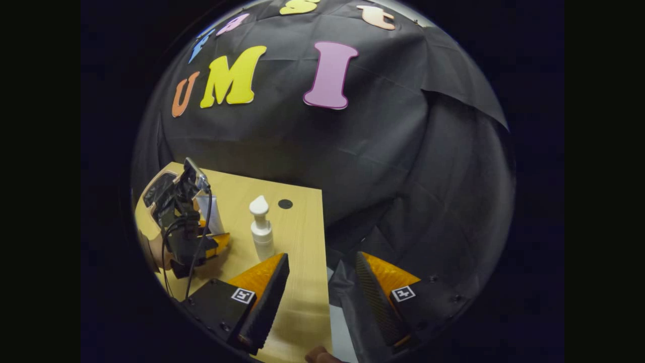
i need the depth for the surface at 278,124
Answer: roughly 0.602 m
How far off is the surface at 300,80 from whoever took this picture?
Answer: roughly 0.484 m
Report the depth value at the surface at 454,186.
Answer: roughly 0.495 m
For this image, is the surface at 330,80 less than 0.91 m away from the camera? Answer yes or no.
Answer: yes
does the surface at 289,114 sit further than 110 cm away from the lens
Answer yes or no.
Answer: no
